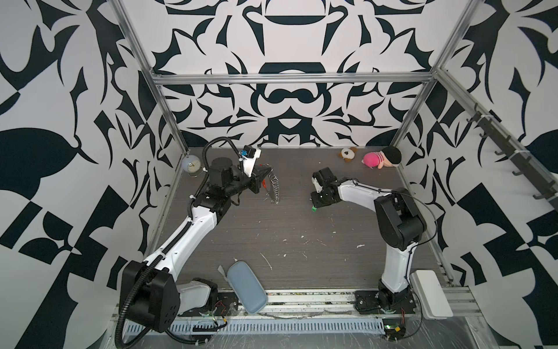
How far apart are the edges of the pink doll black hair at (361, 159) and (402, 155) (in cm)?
19.6
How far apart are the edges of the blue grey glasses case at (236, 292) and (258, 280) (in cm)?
8.1
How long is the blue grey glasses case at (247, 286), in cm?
18.3
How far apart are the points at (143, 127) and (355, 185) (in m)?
0.87
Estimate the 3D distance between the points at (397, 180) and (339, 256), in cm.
54.4
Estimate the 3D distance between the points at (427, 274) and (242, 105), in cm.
102.9
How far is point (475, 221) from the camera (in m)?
0.76
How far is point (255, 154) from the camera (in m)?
0.67
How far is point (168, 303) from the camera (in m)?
0.42
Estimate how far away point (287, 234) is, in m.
0.92
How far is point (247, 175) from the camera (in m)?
0.69
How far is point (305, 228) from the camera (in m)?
0.94
